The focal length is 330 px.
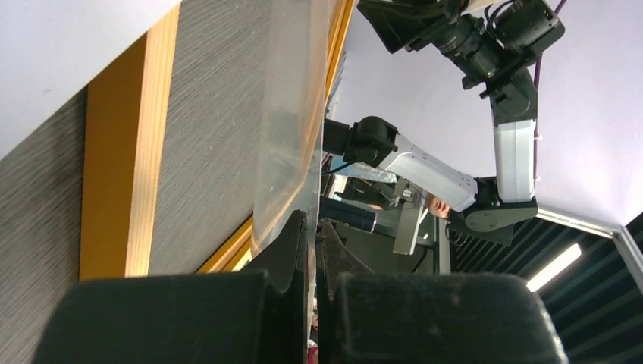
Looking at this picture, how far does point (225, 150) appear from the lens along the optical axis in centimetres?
23.9

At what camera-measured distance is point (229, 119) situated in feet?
0.750

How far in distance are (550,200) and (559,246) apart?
8.145 ft

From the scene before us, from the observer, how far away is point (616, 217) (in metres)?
0.953

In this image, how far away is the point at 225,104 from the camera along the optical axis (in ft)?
0.708

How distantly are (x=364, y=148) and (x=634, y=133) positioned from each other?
0.726 meters

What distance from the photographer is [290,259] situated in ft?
0.298

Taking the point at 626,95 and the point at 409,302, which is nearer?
the point at 409,302

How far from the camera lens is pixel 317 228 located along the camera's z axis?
12.4cm

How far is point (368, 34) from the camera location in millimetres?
796

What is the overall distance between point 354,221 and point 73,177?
927 mm

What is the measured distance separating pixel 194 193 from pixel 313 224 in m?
0.113

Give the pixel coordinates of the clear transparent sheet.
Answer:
[293,113]

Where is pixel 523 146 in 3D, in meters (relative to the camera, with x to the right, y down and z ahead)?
(0.323, -0.058, 0.519)

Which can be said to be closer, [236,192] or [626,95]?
[236,192]

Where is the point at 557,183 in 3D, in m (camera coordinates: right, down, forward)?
(0.680, 0.003, 0.933)

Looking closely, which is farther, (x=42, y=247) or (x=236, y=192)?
(x=236, y=192)

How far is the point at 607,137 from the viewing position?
0.823 metres
